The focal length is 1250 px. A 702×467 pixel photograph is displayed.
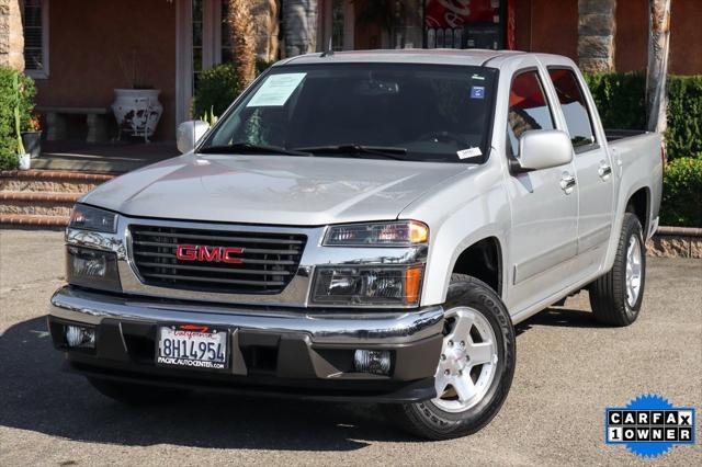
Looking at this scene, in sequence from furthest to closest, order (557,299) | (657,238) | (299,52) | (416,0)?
(416,0) → (299,52) → (657,238) → (557,299)

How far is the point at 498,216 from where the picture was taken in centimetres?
614

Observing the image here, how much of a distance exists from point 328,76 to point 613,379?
236 cm

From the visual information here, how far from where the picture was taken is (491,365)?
596cm

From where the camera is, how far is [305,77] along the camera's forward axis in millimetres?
7090

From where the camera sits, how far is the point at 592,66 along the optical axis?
14023 millimetres

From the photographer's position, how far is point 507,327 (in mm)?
6012

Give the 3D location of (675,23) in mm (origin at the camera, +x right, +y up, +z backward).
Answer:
(4378, 2837, -16922)

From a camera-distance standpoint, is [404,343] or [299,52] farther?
[299,52]

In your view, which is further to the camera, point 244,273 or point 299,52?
point 299,52

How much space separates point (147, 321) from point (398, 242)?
1.16m

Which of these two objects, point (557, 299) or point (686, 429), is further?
point (557, 299)

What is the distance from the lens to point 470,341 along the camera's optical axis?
588cm

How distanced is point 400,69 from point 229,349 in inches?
87.8

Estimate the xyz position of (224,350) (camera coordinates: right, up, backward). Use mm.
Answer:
(-543, -500, -5367)

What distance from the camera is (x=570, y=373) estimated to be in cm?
729

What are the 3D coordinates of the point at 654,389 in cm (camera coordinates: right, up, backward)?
(167, -86, -690)

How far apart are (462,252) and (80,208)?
1.85 meters

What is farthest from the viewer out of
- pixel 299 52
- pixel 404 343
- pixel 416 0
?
pixel 416 0

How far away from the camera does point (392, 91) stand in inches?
267

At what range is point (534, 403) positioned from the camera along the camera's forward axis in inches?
260

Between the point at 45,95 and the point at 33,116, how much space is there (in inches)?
144

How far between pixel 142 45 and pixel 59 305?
14.2 meters
